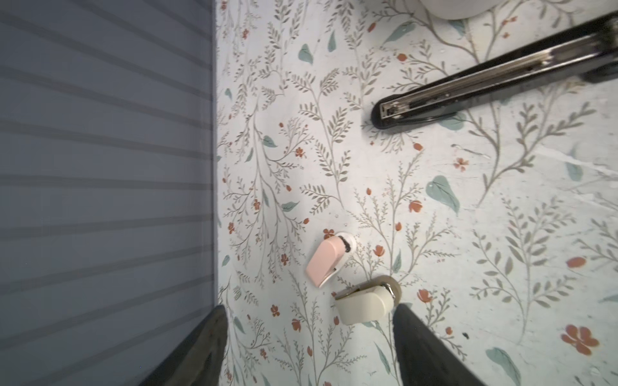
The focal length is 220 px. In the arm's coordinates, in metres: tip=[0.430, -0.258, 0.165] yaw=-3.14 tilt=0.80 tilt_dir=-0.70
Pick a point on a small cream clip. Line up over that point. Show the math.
Small cream clip: pixel (363, 306)
Spot straight below the gripper: (402, 250)
Gap right in the picture ~ -0.023 m
Gap up in the picture ~ -0.043 m
Picture right, in the arm's axes = (cos(yaw), sin(yaw)) = (cos(-3.14), sin(-3.14)) = (-1.000, -0.002)
Picture up, in the arm's axes = (-sin(yaw), cos(yaw)) = (0.002, -1.000)
Move = gap right * picture right + gap up * picture up = -0.023 * (-1.000, -0.002) + (-0.043) * (0.002, -1.000) = (0.023, 0.043) m
Goal = tip + move = (0.430, -0.258) + (0.023, 0.043) = (0.453, -0.215) m
Distance to move = sqrt(0.023**2 + 0.043**2) = 0.049 m
Lined up already (within 0.02 m)? 0.049 >= 0.02, so no
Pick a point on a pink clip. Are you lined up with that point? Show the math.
Pink clip: pixel (326, 259)
Spot straight below the gripper: (402, 250)
Gap right in the picture ~ -0.062 m
Gap up in the picture ~ -0.010 m
Picture right, in the arm's axes = (cos(yaw), sin(yaw)) = (cos(-3.14), sin(-3.14)) = (-1.000, -0.002)
Picture up, in the arm's axes = (-sin(yaw), cos(yaw)) = (0.002, -1.000)
Move = gap right * picture right + gap up * picture up = -0.062 * (-1.000, -0.002) + (-0.010) * (0.002, -1.000) = (0.062, 0.010) m
Goal = tip + move = (0.430, -0.258) + (0.062, 0.010) = (0.492, -0.248) m
Distance to move = sqrt(0.062**2 + 0.010**2) = 0.063 m
Lined up (within 0.02 m)? 0.063 >= 0.02, so no
